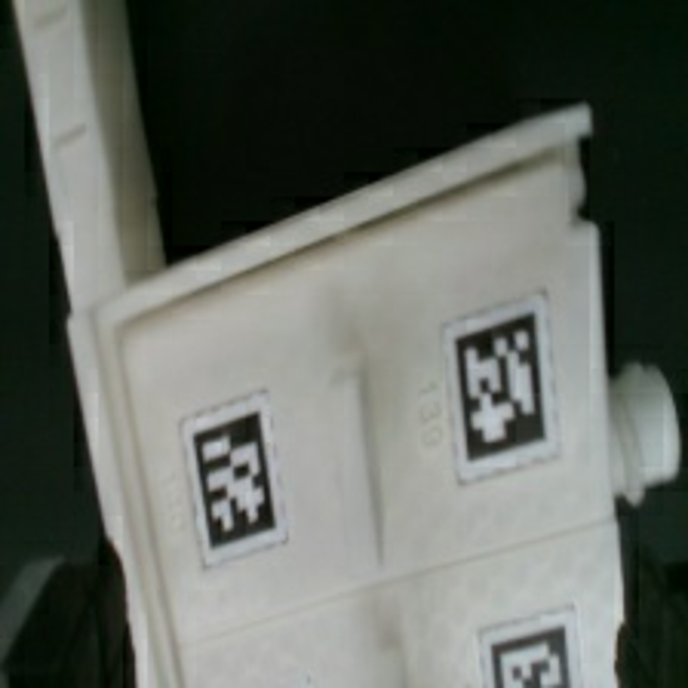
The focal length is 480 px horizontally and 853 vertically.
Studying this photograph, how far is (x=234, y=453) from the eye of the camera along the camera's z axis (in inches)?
5.32

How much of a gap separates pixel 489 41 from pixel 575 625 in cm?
11.0

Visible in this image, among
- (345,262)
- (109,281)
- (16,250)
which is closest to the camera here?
(345,262)

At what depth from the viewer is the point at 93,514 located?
0.20m

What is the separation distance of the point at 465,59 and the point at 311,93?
0.06 m

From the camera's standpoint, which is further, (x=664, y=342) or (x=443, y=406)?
(x=664, y=342)

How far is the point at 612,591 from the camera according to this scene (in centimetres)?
12.9

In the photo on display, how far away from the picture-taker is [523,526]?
0.424 ft

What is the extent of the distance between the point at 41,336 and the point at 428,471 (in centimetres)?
16.2

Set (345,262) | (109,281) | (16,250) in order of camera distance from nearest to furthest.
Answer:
(345,262) → (109,281) → (16,250)

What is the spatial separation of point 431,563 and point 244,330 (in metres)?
0.06

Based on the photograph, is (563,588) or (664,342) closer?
(563,588)

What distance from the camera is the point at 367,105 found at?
0.578ft

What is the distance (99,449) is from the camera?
0.450 feet

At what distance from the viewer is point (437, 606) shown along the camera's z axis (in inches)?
5.29

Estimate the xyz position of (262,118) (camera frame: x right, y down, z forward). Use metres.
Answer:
(-0.032, -0.046, 0.180)

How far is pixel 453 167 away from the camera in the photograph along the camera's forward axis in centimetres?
12.0

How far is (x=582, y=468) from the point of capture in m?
0.13

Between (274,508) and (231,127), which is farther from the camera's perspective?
(231,127)

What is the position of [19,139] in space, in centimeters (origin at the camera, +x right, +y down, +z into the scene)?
(-12.7, -4.3, 18.8)

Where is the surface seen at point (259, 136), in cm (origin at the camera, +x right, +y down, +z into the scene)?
(-3.3, -4.2, 18.1)

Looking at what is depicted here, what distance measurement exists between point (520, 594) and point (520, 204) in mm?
59
